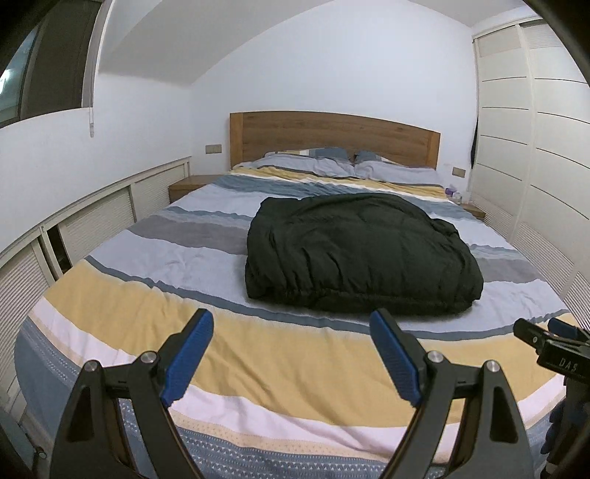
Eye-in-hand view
What is the depth value of the dark green puffy garment at (360, 250)? Round it. Tell me briefly. Don't guess: give "None" if it isn't shown.
Close to 40 centimetres.

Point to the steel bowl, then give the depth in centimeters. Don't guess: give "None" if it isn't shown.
None

Where along the depth axis is the point at (332, 242), counting from the camera? Round it. Answer in a sentence.
I'd say 42 centimetres.

Locate a wooden headboard and estimate the distance from the camera (centimeters). Don't guess: give "None" if it isn't shown.
(332, 137), 167 centimetres

Does the photo show a bed? True or false?
true

